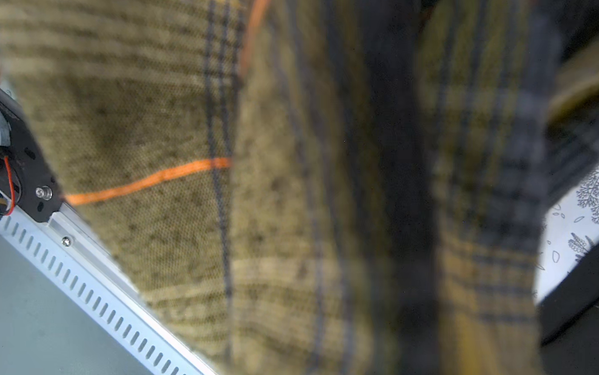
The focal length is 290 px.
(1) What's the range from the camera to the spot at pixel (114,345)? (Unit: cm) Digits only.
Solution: 31.7
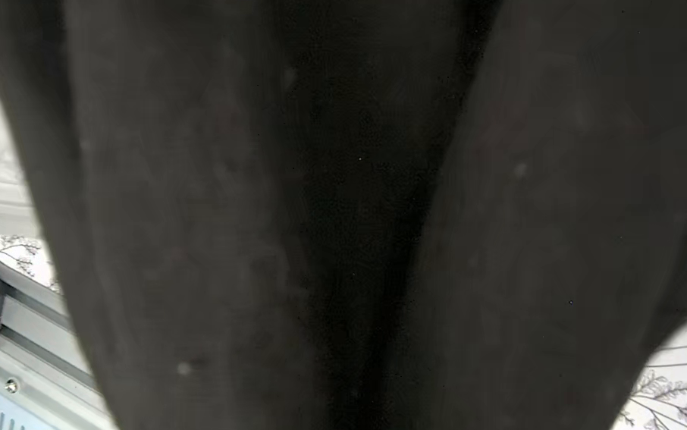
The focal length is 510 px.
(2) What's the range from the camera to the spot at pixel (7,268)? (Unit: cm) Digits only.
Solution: 36.0
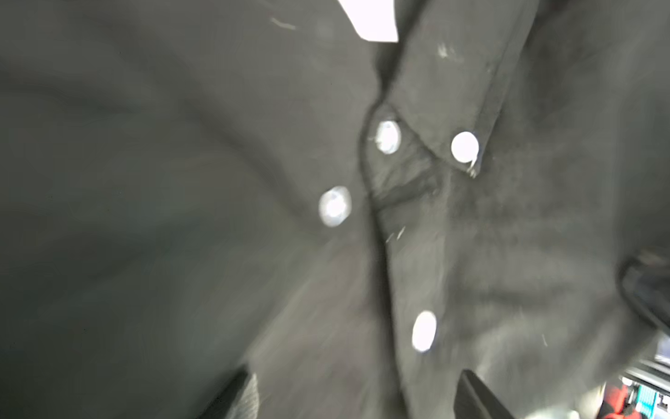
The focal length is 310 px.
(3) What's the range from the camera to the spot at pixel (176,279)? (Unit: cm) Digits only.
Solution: 7.8
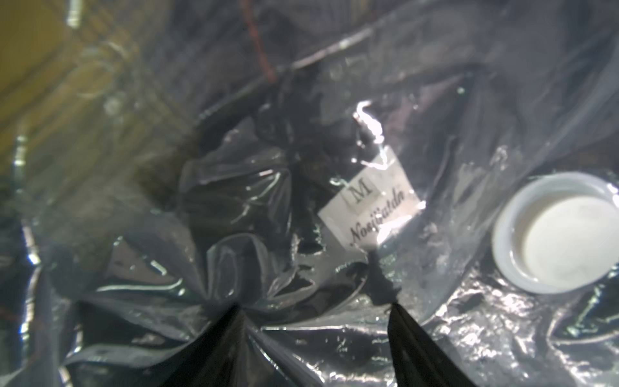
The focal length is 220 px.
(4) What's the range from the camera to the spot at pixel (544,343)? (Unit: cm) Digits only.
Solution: 13.9
